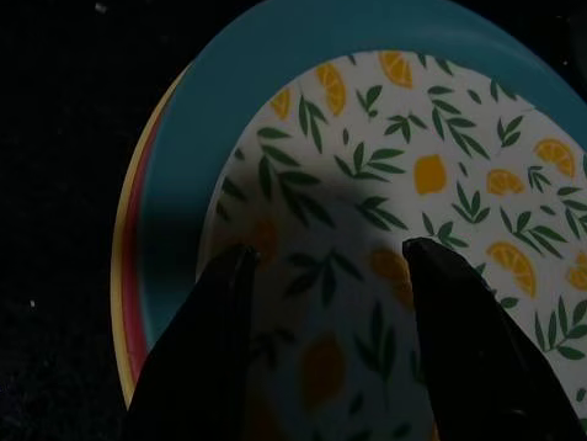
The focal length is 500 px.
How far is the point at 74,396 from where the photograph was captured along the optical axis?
0.135m

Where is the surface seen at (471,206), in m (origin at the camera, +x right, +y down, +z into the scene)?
(0.062, -0.005, 0.174)

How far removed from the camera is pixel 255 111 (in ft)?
0.466

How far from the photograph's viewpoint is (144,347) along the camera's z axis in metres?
0.109

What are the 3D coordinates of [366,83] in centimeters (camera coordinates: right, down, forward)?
(2.5, -4.8, 17.1)

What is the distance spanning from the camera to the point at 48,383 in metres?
0.134

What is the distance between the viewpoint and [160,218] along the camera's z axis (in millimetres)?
117

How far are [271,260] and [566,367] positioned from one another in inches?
4.13

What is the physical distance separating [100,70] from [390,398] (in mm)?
138

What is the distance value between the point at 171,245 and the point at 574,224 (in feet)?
0.517

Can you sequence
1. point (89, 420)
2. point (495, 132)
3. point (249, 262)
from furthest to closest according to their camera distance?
point (495, 132) > point (89, 420) > point (249, 262)

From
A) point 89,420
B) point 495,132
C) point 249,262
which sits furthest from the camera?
point 495,132

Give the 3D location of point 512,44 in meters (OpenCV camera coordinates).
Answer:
(0.092, -0.074, 0.205)

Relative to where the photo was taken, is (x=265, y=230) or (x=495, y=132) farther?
(x=495, y=132)

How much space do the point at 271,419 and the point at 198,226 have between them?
0.047m

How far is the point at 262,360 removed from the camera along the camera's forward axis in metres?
0.121

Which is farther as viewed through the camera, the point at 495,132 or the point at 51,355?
the point at 495,132

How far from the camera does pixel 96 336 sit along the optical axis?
0.140m

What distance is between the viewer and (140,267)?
0.371ft

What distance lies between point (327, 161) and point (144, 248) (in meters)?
0.064

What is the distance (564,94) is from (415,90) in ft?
0.259

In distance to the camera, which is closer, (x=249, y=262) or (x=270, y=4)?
(x=249, y=262)

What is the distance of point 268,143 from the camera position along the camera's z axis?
14.2cm
